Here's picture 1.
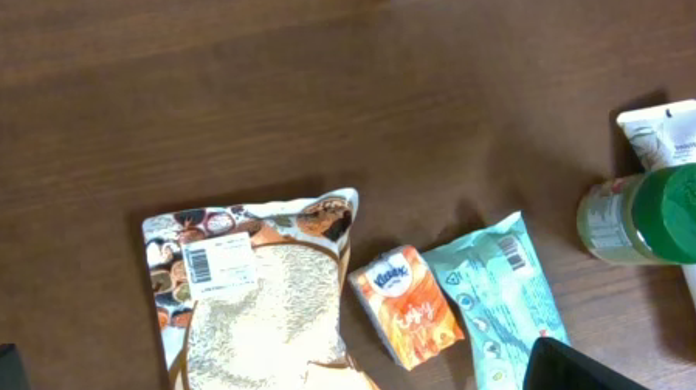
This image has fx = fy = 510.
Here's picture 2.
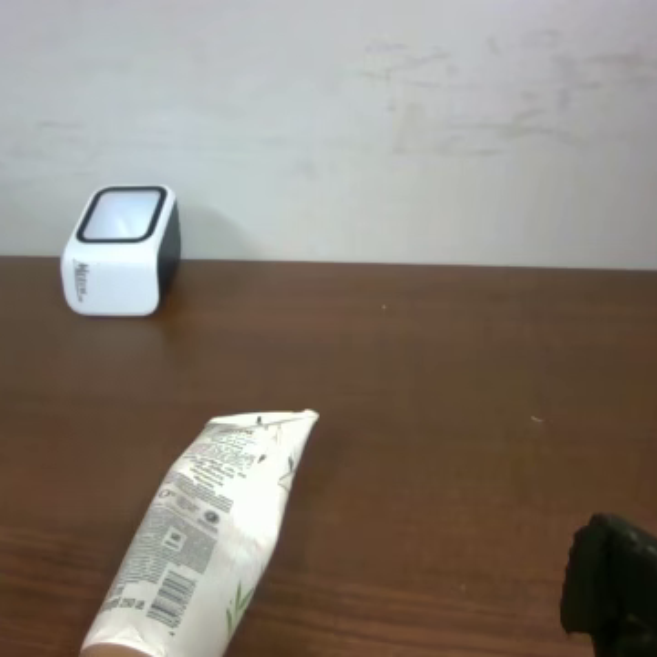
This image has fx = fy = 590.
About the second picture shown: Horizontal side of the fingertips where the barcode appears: left
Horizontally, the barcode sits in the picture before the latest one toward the right.
